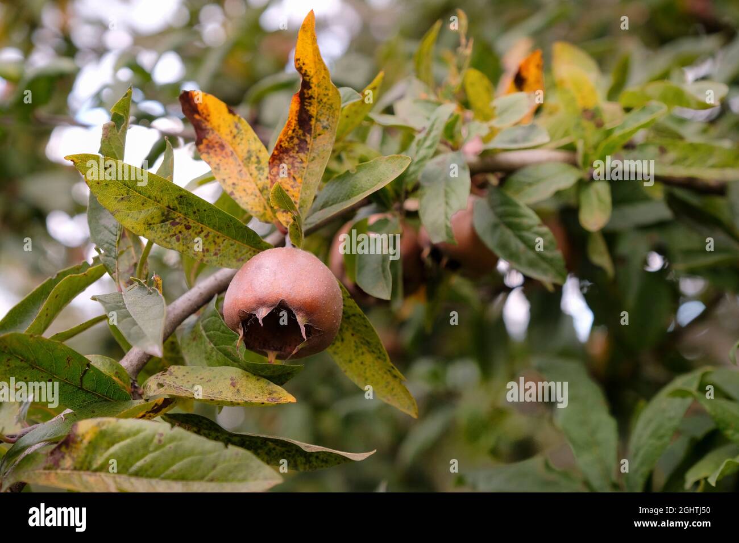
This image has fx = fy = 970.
how long is the green leaf near (144, 460) actually, not in the image
Use centimeters.
=> 8.2
The yellow leaf near (306, 125), length end to end (centimeters)?
=> 8.1
I want the one farther from the camera, the yellow leaf near (306, 125) or the green leaf near (144, 460).
=> yellow leaf
Planning a pinch grasp on the ripe brown fruit near (283, 304): how wide is it (centimeters)?
=> 4.1
